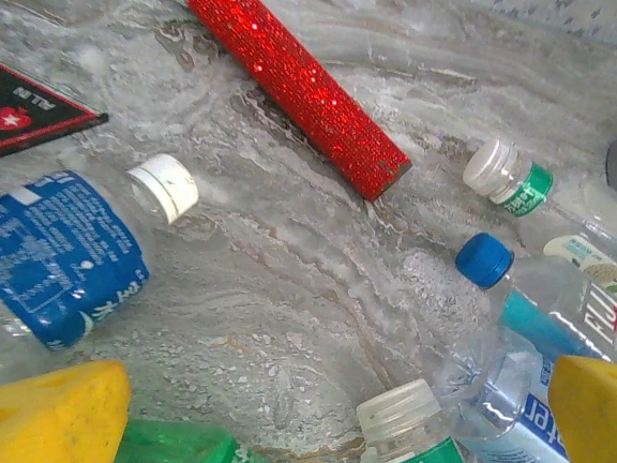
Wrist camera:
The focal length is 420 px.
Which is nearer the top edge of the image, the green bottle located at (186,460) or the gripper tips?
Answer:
The gripper tips.
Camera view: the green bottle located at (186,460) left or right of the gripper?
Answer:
Left.
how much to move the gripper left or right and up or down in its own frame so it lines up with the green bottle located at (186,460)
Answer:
Left 54 millimeters; down 70 millimeters.
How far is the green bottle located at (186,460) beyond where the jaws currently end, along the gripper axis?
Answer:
30 millimeters.
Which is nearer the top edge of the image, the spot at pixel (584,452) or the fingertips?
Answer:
The fingertips.
